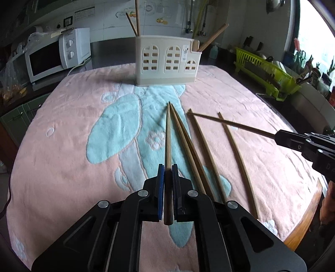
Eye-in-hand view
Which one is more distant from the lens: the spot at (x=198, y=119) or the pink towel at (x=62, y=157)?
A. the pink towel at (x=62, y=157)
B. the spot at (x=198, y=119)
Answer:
B. the spot at (x=198, y=119)
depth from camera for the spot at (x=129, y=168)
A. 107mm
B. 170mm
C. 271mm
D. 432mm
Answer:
B. 170mm
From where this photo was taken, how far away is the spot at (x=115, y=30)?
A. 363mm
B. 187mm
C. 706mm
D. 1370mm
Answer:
C. 706mm
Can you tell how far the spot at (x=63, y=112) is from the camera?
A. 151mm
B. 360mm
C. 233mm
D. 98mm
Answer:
C. 233mm
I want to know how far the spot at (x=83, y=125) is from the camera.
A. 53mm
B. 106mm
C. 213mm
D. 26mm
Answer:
C. 213mm
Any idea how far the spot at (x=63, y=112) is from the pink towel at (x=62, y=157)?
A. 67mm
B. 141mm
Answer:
B. 141mm
